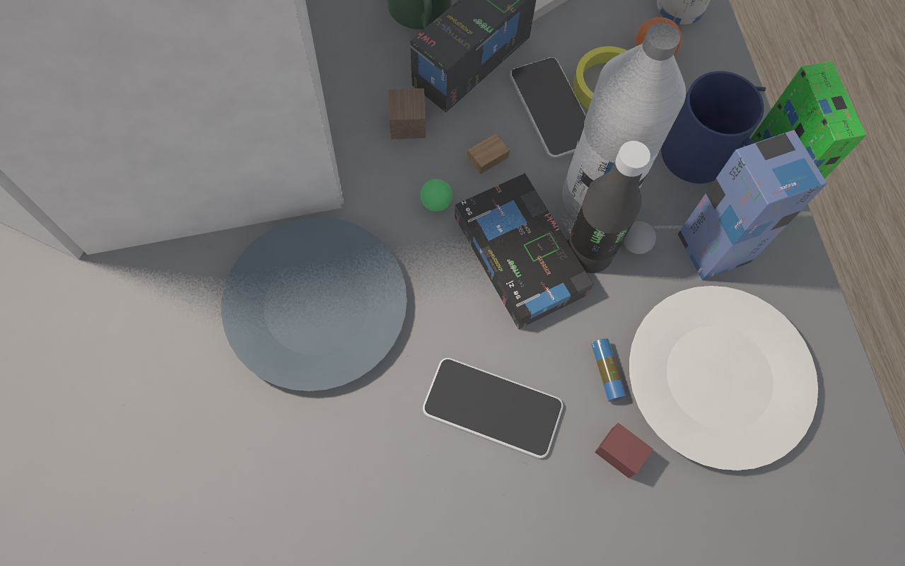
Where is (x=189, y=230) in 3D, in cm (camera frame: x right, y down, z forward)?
(-31.8, -6.4, 95.8)

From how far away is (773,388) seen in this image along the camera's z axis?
91.4 centimetres

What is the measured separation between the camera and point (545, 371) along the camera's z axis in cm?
91.9

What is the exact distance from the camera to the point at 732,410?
0.904m

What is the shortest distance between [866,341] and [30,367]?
1.624m

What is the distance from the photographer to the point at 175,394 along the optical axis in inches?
35.40

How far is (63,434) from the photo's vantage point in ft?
2.886

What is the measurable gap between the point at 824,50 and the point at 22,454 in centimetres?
199.0

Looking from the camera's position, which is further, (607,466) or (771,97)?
(771,97)

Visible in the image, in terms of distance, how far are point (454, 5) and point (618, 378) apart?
1.649 ft

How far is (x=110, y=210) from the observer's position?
2.877ft

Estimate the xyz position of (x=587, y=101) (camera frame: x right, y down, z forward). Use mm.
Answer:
(178, -238, 1039)

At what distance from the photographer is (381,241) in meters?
0.953

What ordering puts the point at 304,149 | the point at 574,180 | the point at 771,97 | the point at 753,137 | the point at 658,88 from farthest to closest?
the point at 771,97 > the point at 753,137 > the point at 574,180 > the point at 304,149 > the point at 658,88

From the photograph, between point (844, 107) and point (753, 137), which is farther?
point (753, 137)

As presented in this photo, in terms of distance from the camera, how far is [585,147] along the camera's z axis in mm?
866

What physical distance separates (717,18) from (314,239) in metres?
0.646
